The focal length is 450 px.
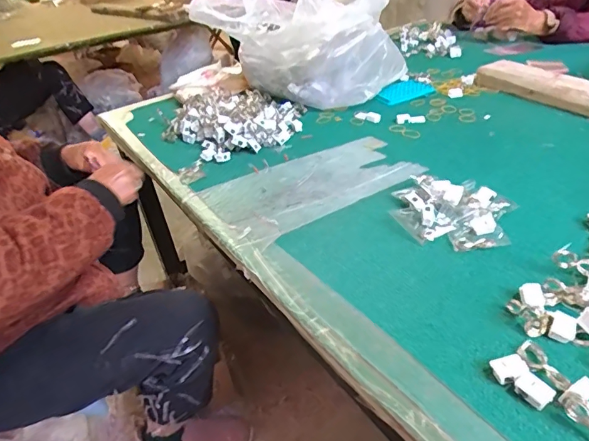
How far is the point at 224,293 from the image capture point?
3.747 ft

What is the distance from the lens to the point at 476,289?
51.8cm

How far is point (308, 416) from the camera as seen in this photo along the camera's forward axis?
3.370ft

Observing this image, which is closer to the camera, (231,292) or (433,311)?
(433,311)

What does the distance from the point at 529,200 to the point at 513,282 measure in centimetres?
18.7

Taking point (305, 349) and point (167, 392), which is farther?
point (305, 349)

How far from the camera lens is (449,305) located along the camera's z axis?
1.652 feet

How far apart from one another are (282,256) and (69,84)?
1.913 metres

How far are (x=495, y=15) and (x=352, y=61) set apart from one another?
57.0 cm

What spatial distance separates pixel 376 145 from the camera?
856 millimetres

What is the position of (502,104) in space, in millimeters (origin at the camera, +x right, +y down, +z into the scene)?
(433, -242, 947)

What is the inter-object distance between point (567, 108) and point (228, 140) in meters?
0.659

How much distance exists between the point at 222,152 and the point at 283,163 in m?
0.122

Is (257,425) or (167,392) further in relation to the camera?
(257,425)

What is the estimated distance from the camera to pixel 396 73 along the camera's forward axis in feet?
3.255

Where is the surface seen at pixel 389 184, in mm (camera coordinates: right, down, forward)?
(152, -58, 726)

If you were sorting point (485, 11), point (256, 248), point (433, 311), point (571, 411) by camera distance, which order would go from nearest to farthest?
point (571, 411)
point (433, 311)
point (256, 248)
point (485, 11)

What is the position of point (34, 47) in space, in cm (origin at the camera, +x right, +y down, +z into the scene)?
(-117.2, -78.1, 204.4)

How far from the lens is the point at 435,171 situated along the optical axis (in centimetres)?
76.0

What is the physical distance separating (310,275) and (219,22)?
692 millimetres

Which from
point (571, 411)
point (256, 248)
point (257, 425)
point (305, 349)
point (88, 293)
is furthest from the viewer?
point (305, 349)

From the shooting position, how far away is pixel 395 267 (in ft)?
1.853

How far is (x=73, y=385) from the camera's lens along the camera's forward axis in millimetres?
695
